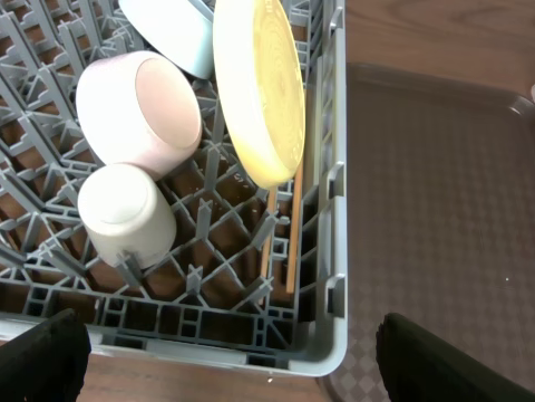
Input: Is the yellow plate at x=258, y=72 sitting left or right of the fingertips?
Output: Right
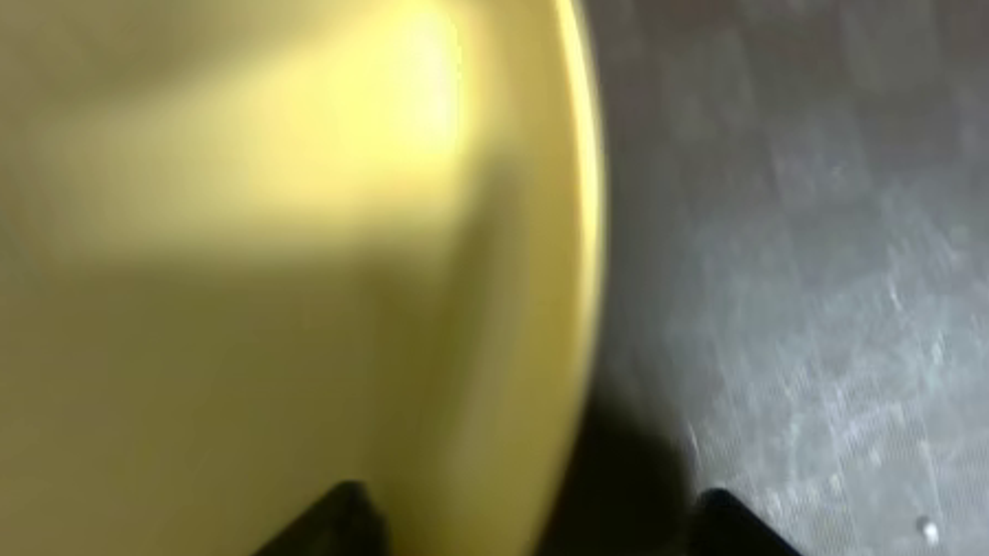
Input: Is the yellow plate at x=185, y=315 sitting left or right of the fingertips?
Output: Left
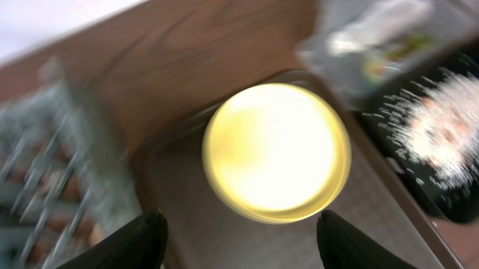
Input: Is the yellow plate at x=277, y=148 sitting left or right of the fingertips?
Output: Right
